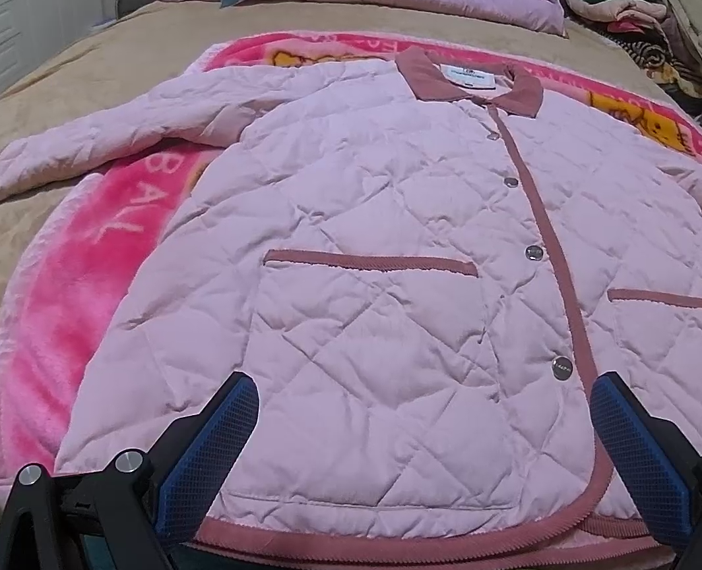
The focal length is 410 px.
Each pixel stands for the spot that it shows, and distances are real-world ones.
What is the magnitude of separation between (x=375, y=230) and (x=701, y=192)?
16.43 inches

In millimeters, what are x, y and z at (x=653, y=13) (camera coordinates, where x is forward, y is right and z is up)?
(1061, 1216, 1160)

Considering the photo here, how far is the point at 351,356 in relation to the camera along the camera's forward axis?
0.218 m

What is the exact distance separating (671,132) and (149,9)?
5.782 feet

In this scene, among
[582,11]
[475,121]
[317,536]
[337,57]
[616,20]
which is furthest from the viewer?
[582,11]

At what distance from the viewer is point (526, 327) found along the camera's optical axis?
231mm

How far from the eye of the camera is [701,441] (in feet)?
0.563

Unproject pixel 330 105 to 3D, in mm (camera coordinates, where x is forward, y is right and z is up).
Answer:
(433, -29, 203)

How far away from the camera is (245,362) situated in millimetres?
211

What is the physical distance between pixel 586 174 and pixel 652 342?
22.1 cm

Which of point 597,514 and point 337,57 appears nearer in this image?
point 597,514

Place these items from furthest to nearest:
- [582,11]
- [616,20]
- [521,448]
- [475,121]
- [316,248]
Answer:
[582,11]
[616,20]
[475,121]
[316,248]
[521,448]

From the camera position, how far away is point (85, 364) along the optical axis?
0.234m

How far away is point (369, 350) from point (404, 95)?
38.2 centimetres

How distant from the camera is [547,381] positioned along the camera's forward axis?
0.679 feet

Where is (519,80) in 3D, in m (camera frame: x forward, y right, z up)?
(0.532, 0.251, 0.319)

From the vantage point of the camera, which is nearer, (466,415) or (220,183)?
(466,415)

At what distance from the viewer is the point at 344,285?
245 millimetres

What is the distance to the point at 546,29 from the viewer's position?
105.3 cm

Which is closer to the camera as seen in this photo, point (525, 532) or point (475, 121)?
point (525, 532)

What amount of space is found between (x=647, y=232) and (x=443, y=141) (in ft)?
0.734

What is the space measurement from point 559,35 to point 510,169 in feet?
3.780

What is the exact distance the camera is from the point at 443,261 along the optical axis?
0.264 metres
